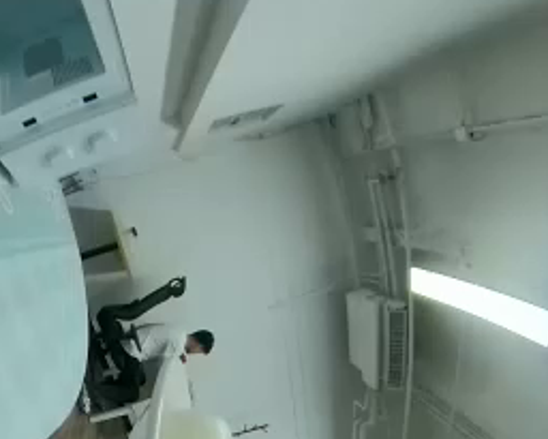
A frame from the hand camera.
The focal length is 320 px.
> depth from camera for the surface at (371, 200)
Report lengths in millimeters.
About 3688 mm
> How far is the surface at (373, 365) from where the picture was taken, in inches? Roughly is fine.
About 134 in
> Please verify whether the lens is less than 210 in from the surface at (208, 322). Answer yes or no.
Yes
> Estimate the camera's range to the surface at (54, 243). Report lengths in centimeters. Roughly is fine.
About 63 cm
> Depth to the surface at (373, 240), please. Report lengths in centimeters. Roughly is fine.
About 379 cm
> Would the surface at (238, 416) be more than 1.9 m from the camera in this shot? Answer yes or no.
Yes
